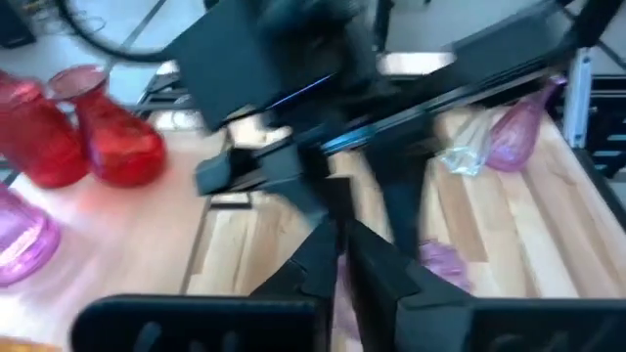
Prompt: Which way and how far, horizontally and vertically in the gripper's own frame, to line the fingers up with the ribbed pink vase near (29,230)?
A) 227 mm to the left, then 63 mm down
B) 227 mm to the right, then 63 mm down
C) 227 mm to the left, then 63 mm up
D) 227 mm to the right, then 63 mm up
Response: A)

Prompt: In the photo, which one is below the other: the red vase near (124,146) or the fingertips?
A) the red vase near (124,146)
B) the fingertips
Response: B)

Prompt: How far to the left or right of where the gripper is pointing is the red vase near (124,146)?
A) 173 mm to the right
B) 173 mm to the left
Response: B)

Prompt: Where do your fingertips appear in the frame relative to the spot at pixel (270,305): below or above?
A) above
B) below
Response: A)

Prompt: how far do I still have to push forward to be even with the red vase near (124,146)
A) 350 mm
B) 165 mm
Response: B)

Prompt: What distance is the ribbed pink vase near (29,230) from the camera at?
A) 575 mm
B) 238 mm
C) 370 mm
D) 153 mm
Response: B)

